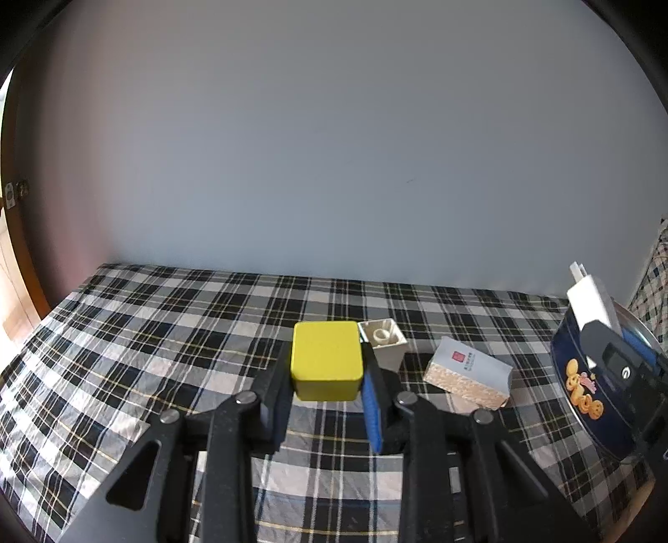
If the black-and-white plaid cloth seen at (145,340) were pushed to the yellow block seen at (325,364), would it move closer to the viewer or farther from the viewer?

closer

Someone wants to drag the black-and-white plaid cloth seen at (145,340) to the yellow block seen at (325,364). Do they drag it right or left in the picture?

right

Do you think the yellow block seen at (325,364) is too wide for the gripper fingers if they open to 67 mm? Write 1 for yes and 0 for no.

0

